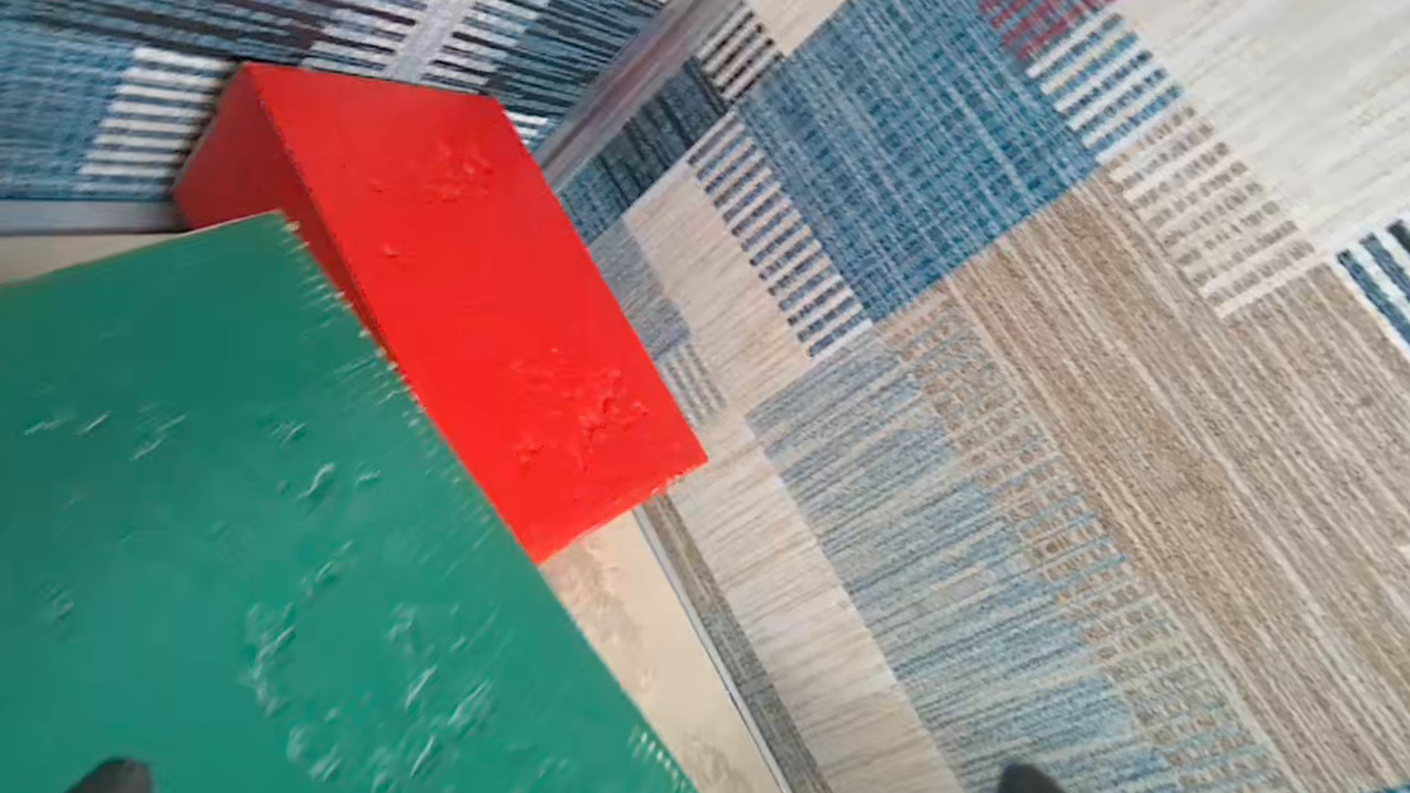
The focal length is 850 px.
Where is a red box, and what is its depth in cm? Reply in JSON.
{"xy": [405, 177], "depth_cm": 56.6}
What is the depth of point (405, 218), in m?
0.54
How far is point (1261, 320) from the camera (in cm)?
54.7
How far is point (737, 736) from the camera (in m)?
0.68
